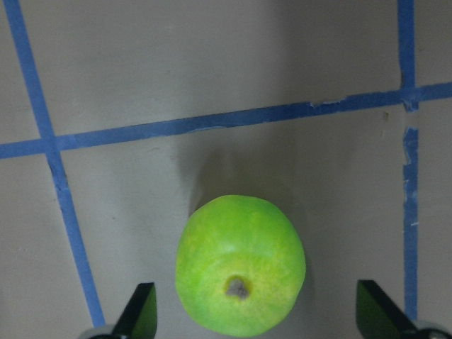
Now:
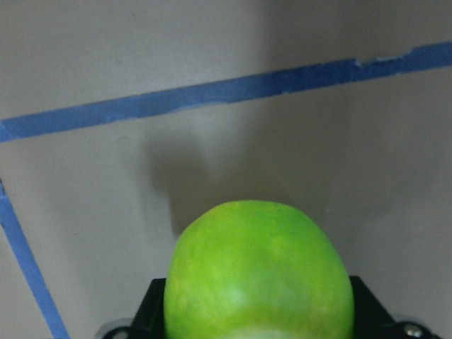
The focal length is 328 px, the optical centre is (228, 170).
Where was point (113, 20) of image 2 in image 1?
[155, 73]
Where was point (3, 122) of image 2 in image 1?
[74, 136]
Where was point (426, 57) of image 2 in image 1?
[355, 102]
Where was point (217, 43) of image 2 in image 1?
[221, 89]
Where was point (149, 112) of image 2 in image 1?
[174, 132]
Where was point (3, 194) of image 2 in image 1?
[66, 186]
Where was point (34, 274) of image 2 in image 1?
[79, 249]
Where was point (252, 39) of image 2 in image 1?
[243, 87]
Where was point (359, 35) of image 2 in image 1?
[311, 87]
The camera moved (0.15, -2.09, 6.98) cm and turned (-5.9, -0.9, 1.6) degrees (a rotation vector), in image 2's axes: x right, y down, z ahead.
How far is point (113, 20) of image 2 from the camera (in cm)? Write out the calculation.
Match in image 1: (155, 73)
Lens distortion: small
Corrected for the turn = (155, 73) rotated by (5.9, 0.9, -1.6) degrees = (155, 38)
Disparity in x = 155 - 113 = 42 px
Pixels from centre = 155 - 228 = -73 px
Depth = (focal length · move right - pixels from centre · move ahead) / disparity = (328 · 0.15 - (-73) · 6.98) / 42 = (49.2 - (-509.54)) / 42 = 558.74 / 42 = 13.3 cm
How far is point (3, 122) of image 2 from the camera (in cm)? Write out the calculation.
Match in image 1: (74, 136)
Lens distortion: small
Corrected for the turn = (74, 136) rotated by (5.9, 0.9, -1.6) degrees = (77, 106)
Disparity in x = 77 - 3 = 74 px
Pixels from centre = 77 - 228 = -151 px
Depth = (focal length · move right - pixels from centre · move ahead) / disparity = (328 · 0.15 - (-151) · 6.98) / 74 = (49.2 - (-1053.98)) / 74 = 1103.18 / 74 = 14.9 cm
